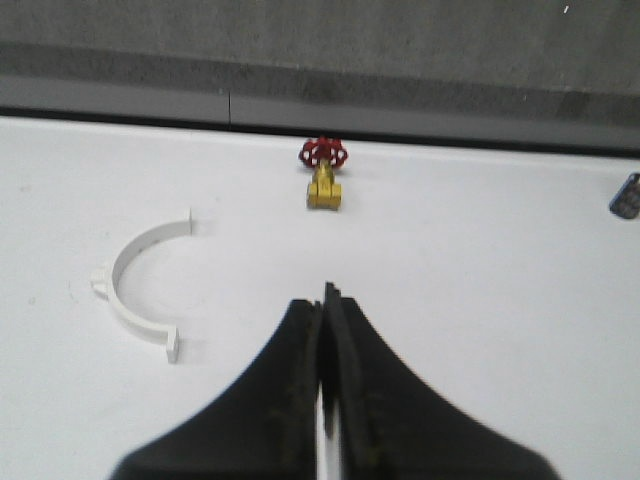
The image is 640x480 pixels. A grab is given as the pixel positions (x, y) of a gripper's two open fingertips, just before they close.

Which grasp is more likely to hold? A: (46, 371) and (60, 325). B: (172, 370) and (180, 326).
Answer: B

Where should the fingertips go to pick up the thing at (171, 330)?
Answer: [[94, 310], [133, 282]]

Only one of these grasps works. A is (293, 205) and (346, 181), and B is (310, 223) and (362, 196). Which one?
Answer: A

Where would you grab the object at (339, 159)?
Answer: [[302, 175], [343, 179]]

